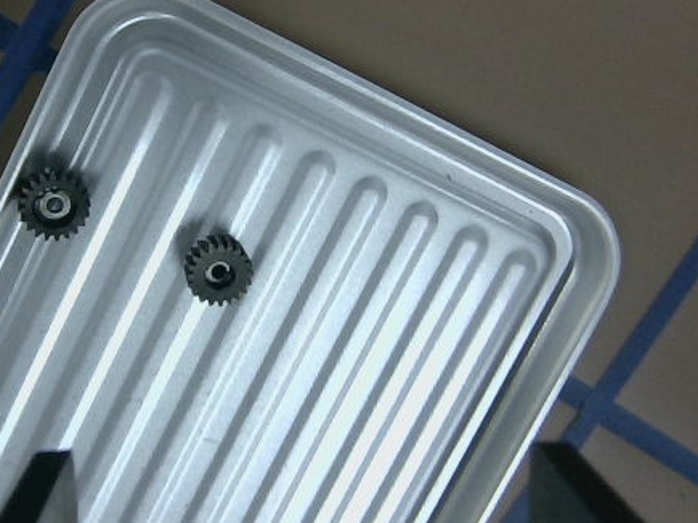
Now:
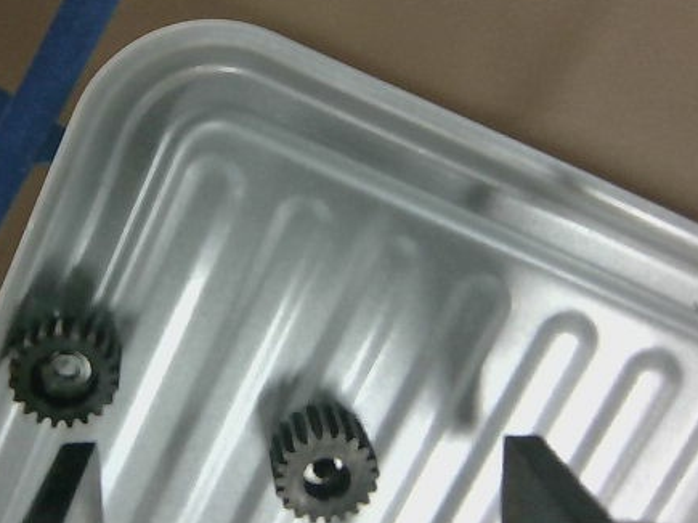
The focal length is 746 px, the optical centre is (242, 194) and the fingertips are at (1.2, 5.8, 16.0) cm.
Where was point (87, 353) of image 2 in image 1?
[69, 192]
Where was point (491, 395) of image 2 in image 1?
[325, 229]
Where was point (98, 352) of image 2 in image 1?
[77, 190]
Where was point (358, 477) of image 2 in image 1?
[240, 273]
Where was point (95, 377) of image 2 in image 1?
[74, 208]
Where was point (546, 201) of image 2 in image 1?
[358, 107]
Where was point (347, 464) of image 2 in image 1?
[233, 266]
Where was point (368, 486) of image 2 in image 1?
[246, 280]
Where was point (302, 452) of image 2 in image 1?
[205, 258]
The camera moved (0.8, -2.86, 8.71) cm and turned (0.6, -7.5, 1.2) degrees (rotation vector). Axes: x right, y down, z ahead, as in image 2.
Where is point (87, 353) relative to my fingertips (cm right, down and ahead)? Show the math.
Same point in image 1: (69, 192)
Lens distortion: small
Corrected for the turn = (69, 192) rotated by (-0.6, 7.5, -1.2) degrees = (169, 202)
Parallax in y = 202 - 353 = -151 px
Pixels from centre = 202 - 194 = 8 px
Depth = (focal length × move down - pixels from centre × move ahead) / parallax = (746 × (-2.86) - 8 × 8.71) / (-151) = (-2133.56 - 69.68) / (-151) = -2203.24 / (-151) = 14.6 cm
Right of the camera = (x - centre x) × depth / focal length = (87 - 242) × 14.6 / 746 = -3.0 cm
Down from the camera = (y - centre y) × depth / focal length = (353 - 194) × 14.6 / 746 = 3.1 cm
From the fingertips = (right, down, depth) - fingertips = (-3.0, 3.1, 14.6) - (1.2, 5.8, 16.0) = (-4.2, -2.7, -1.4) cm
Would the fingertips close on that exact spot? no
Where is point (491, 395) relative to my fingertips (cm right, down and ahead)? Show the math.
Same point in image 1: (325, 229)
Lens distortion: small
Corrected for the turn = (325, 229) rotated by (-0.6, 7.5, -1.2) degrees = (427, 235)
Parallax in y = 235 - 395 = -160 px
Pixels from centre = 235 - 194 = 41 px
Depth = (focal length × move down - pixels from centre × move ahead) / parallax = (746 × (-2.86) - 41 × 8.71) / (-160) = (-2133.56 - 357.11) / (-160) = -2490.67 / (-160) = 15.6 cm
Right of the camera = (x - centre x) × depth / focal length = (491 - 242) × 15.6 / 746 = 5.2 cm
Down from the camera = (y - centre y) × depth / focal length = (395 - 194) × 15.6 / 746 = 4.2 cm
From the fingertips = (right, down, depth) - fingertips = (5.2, 4.2, 15.6) - (1.2, 5.8, 16.0) = (4.0, -1.6, -0.4) cm
Would the fingertips close on that exact spot? maybe
